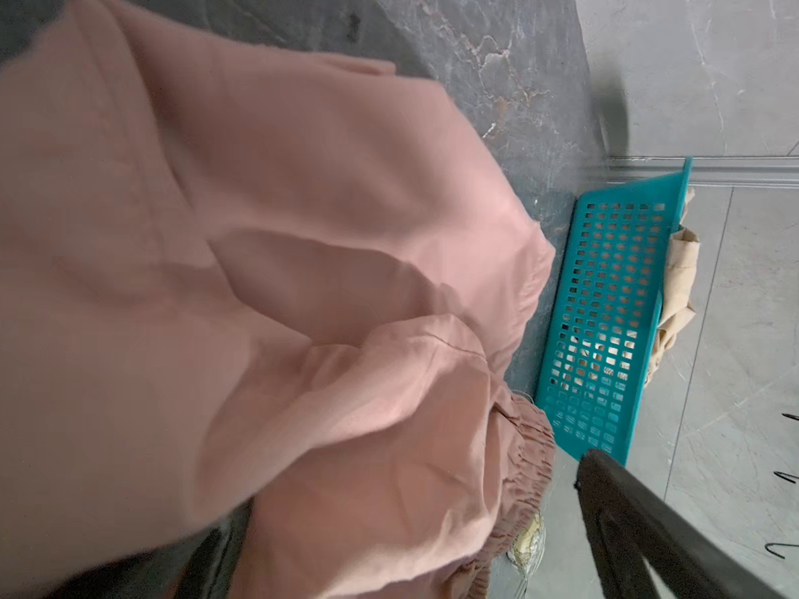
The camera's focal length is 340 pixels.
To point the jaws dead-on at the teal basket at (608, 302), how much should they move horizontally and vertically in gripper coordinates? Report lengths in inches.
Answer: right 8.4 / down 3.6
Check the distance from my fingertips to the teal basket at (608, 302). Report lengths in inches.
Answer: 13.5
